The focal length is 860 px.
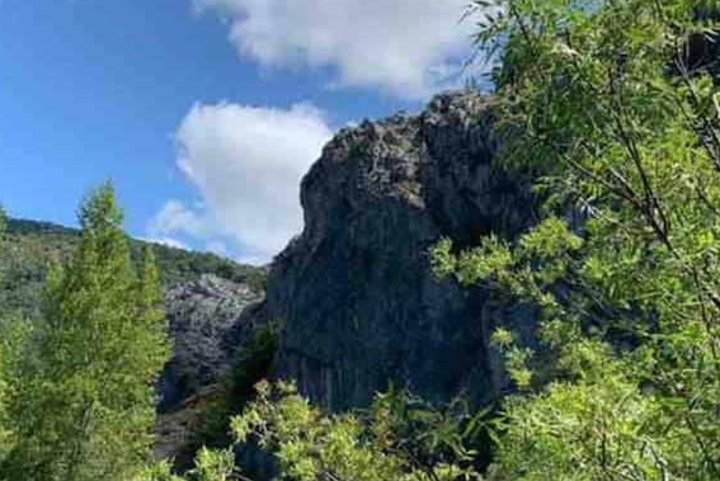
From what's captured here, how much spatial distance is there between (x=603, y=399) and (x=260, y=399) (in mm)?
2238

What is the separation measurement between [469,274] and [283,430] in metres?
1.43

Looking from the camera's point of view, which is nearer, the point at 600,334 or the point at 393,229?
the point at 600,334

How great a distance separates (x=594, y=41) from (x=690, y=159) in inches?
18.6

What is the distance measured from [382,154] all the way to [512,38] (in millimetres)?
54589

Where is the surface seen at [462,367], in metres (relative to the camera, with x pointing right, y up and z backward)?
(5.92, -7.37, -49.61)

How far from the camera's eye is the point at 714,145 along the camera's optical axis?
2.46 m

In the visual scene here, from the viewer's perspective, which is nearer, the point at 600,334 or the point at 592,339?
the point at 600,334

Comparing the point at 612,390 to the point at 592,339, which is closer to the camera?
the point at 612,390

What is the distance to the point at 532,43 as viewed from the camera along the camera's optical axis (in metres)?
2.61

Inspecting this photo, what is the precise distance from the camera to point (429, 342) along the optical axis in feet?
169

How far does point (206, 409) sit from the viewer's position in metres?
72.8

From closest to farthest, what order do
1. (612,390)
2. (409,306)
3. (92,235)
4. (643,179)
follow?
(643,179)
(612,390)
(92,235)
(409,306)

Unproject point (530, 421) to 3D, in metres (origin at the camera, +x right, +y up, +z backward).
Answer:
(0.59, -0.63, -2.97)

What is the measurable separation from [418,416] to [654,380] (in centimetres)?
77

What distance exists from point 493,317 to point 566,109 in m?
43.7

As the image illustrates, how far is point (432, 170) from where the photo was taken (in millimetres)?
53149

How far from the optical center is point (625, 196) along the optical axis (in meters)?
2.67

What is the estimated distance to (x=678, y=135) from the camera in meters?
2.51

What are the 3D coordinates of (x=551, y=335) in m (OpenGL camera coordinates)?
(1.22, -0.61, -5.52)

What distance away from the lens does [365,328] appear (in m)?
56.3

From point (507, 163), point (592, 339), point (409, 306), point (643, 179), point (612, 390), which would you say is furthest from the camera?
point (409, 306)

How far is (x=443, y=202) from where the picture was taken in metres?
52.3
